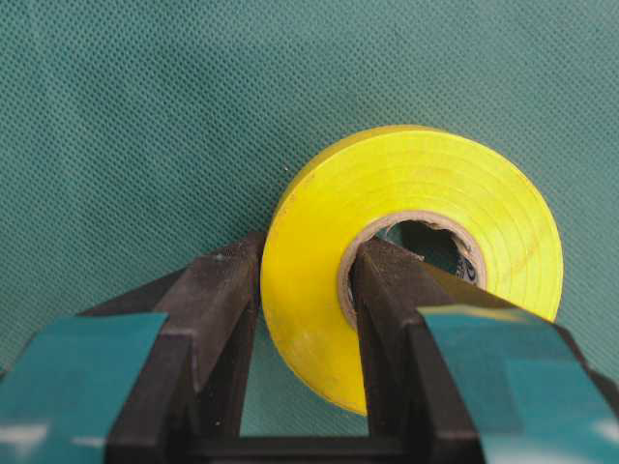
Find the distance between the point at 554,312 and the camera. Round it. Close to 10 cm.
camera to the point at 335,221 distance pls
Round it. Approximately 12 cm.
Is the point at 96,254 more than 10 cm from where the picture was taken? yes
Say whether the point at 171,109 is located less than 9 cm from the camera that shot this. no
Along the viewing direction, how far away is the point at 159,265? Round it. It's roughly 14 cm from the lens.
